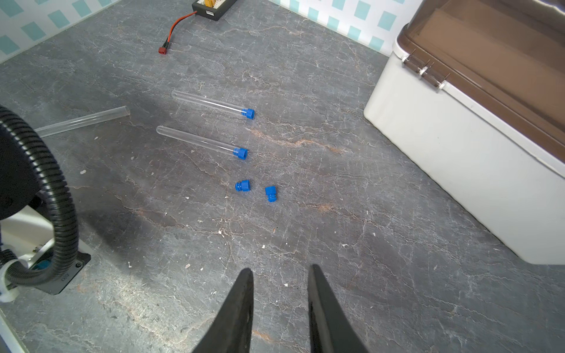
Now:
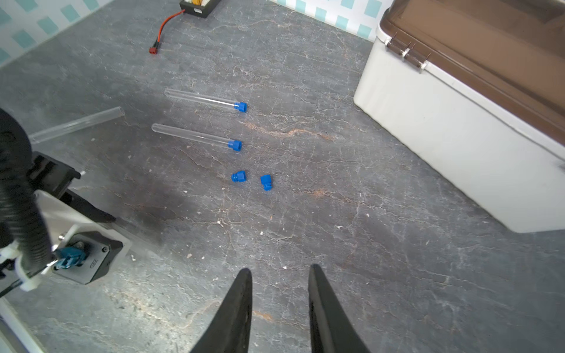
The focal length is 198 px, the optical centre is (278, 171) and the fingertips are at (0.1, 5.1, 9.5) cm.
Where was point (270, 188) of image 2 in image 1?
[275, 200]
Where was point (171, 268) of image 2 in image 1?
[168, 278]
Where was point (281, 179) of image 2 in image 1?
[286, 190]
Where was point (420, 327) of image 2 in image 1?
out of view
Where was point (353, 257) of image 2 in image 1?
[357, 278]
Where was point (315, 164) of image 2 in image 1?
[322, 178]
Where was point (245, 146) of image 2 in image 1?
[251, 154]
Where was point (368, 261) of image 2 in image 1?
[373, 284]
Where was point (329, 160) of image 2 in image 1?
[336, 174]
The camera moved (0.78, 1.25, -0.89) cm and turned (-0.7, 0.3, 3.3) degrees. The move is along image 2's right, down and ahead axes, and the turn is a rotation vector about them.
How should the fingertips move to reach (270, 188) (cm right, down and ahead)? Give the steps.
Same point in image 1: (275, 200)
Lens distortion: small, but non-square pixels can throw off triangulation
Estimated depth ~ 30.7 cm
Right of the camera ~ -1.1 cm
Down from the camera ~ 2.5 cm
From the fingertips = (right, down, depth) - fingertips = (-1.1, 2.5, 30.7) - (0.1, 5.1, 9.5) = (-1.2, -2.6, 21.2) cm
Between the fingers? no
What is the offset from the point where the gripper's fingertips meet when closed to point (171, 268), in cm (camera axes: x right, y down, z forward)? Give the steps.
Same point in image 1: (168, 278)
Lens distortion: small
With the camera's turn undone = (168, 278) rotated by (0.7, -0.3, -3.3) degrees = (174, 281)
Disparity in y = 281 - 268 = 13 px
Pixels from centre = 281 - 171 = 110 px
Depth = (focal length * move down - pixels from centre * move ahead) / disparity = (198 * 1.25 - 110 * (-0.89)) / 13 = (247.5 - (-97.9)) / 13 = 345.4 / 13 = 26.6 cm
Right of the camera ~ -14.4 cm
Down from the camera ~ 12.3 cm
From the fingertips = (right, down, depth) - fingertips = (-14.4, 12.3, 26.6) - (0.1, 5.1, 9.5) = (-14.5, 7.2, 17.1) cm
Between the fingers? no
